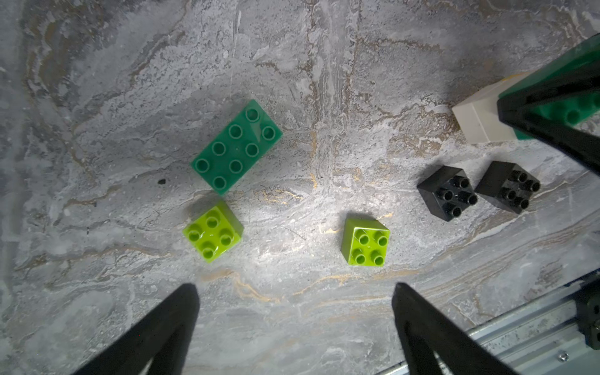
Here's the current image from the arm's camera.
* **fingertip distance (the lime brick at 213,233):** 8.7 cm
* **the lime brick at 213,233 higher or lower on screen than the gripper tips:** higher
